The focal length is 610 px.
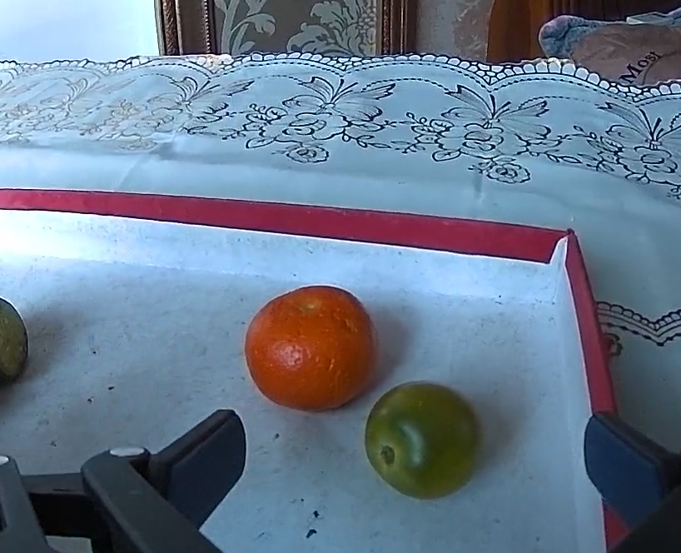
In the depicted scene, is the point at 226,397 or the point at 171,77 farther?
the point at 171,77

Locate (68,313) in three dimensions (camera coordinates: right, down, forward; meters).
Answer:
(-0.122, 0.017, 0.259)

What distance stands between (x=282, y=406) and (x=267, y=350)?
0.025 metres

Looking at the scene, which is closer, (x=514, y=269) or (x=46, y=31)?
(x=514, y=269)

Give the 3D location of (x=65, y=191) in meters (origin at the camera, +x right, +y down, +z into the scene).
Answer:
(-0.137, -0.041, 0.285)

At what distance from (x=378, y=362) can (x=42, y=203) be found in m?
0.188

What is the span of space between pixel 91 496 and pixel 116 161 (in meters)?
0.342

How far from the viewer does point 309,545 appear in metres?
0.168

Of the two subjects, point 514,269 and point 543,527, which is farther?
point 514,269

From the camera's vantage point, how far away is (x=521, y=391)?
21.2 centimetres

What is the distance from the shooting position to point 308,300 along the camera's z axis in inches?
8.16

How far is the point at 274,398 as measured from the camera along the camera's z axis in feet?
0.670

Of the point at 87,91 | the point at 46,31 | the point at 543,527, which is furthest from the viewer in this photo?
the point at 46,31

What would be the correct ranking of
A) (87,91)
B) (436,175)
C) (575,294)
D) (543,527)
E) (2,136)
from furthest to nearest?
(87,91) → (2,136) → (436,175) → (575,294) → (543,527)

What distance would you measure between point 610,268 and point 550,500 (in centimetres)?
14.0

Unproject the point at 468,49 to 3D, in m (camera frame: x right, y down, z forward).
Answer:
(0.248, -0.455, 1.166)

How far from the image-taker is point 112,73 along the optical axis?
569 mm

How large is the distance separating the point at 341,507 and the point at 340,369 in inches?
1.72

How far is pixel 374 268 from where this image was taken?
0.855 feet

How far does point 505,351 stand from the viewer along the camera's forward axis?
0.230 metres

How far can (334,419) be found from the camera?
20.6 cm

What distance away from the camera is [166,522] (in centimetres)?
7.3

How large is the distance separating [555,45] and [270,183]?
34.30 inches
